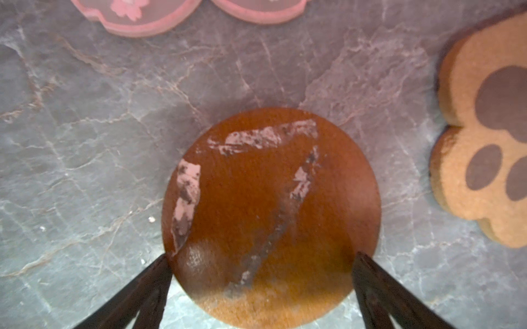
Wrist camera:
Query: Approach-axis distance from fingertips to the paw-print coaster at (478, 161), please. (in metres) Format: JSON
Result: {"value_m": 0.026}
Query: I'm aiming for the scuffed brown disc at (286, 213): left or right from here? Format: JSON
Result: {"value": "right"}
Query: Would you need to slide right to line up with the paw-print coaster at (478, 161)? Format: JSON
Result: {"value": true}
